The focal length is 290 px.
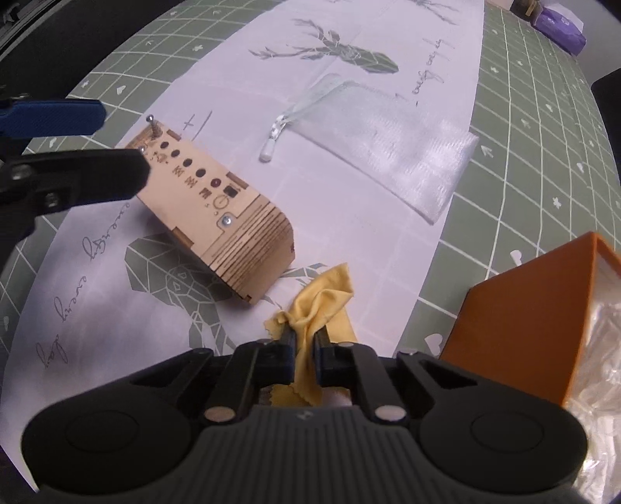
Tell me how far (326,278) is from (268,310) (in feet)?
0.180

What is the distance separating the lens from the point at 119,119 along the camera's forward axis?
0.768 feet

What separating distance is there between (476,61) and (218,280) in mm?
419

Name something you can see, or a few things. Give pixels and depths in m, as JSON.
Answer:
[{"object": "wooden box", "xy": [217, 209], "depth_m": 0.123}, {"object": "crumpled yellow cloth", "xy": [322, 298], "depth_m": 0.136}, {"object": "orange box", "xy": [535, 321], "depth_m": 0.097}]

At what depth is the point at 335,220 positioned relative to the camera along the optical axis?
0.203 metres

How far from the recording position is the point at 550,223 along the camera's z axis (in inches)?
8.15

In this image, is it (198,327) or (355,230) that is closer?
(198,327)

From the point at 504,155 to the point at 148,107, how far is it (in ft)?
1.196

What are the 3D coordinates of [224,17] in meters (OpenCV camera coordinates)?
(-0.116, -0.346, 0.291)

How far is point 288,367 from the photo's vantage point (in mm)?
92

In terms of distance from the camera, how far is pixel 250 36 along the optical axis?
0.272m

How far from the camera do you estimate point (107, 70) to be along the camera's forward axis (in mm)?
266

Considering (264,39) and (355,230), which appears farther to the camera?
(264,39)

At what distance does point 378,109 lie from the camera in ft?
0.767

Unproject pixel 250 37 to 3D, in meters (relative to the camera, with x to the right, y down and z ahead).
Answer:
(-0.067, -0.272, 0.271)

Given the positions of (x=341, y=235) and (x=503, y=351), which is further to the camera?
(x=341, y=235)

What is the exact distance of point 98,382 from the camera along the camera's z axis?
0.165 meters

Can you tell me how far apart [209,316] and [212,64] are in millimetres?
266
